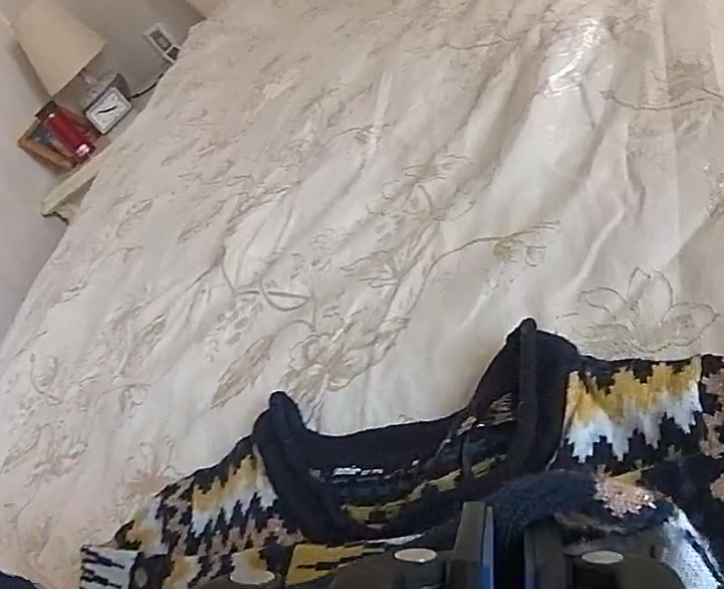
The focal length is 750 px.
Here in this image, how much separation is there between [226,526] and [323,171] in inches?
13.41

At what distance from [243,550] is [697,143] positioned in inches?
12.67

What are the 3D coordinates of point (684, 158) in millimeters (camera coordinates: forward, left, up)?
(361, -166, 74)

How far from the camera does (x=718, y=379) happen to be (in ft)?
0.870

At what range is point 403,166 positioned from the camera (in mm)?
558

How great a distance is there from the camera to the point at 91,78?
6.432 feet

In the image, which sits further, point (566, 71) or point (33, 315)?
point (33, 315)

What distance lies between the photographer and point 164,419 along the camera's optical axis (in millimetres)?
523

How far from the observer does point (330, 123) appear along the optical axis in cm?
71.2

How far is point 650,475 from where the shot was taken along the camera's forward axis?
25.1 cm

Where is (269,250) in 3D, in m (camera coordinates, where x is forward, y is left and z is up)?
(0.600, 0.075, 0.035)

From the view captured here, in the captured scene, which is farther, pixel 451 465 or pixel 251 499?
pixel 251 499

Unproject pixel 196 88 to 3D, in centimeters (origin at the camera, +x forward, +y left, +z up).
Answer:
(115.5, 27.3, 32.8)

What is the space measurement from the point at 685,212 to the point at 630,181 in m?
0.047

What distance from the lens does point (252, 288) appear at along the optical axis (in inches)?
22.16

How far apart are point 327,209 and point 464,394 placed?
0.264 meters

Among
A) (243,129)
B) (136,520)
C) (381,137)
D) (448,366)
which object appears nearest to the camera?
(448,366)

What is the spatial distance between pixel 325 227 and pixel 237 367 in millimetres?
128

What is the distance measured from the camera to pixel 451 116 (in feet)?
1.860

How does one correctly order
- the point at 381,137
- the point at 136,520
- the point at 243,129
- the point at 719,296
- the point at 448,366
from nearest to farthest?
the point at 719,296 → the point at 448,366 → the point at 136,520 → the point at 381,137 → the point at 243,129

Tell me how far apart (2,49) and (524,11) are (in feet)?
6.142

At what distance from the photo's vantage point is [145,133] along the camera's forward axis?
45.45 inches

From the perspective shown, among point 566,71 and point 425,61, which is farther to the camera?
point 425,61
